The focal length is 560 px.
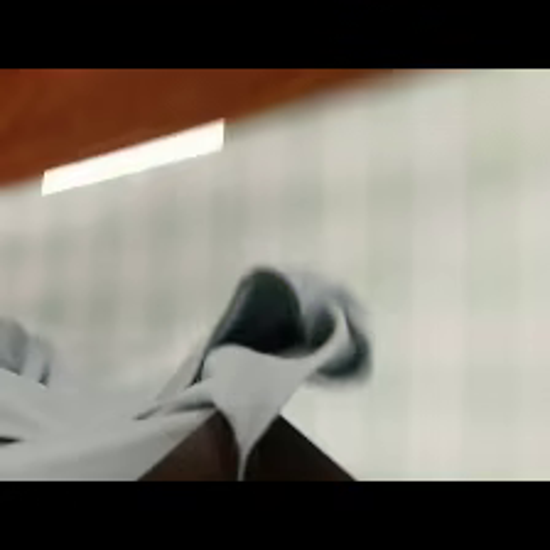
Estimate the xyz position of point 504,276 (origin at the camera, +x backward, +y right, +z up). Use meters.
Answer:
(-0.400, 0.188, 0.021)

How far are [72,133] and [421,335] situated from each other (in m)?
0.438

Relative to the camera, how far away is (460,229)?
41.6cm

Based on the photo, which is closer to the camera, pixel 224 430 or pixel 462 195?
pixel 224 430

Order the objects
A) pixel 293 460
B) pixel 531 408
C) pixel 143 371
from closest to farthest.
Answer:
pixel 293 460
pixel 531 408
pixel 143 371

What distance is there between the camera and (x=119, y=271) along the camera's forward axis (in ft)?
1.884

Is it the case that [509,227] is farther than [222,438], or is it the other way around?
[509,227]

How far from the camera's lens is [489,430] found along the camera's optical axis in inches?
15.93

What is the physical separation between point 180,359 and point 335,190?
0.207 meters

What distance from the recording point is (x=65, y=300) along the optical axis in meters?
0.605

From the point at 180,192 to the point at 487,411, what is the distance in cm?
33.1

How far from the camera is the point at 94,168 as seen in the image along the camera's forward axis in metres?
0.619

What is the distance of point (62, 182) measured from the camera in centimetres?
63.8

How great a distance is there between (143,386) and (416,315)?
26.3 cm

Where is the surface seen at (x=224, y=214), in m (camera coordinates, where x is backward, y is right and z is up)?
(-0.518, -0.013, 0.084)

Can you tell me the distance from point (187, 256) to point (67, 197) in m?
0.181

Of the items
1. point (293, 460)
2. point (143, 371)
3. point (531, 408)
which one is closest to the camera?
point (293, 460)

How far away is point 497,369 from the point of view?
40.3 centimetres

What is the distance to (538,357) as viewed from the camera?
1.275 feet

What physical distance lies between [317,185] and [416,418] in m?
0.205

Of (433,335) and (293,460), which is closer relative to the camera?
(293,460)

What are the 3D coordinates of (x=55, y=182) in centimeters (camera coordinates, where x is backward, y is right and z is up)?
(-64.4, -21.0, 14.1)

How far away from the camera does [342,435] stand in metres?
0.454
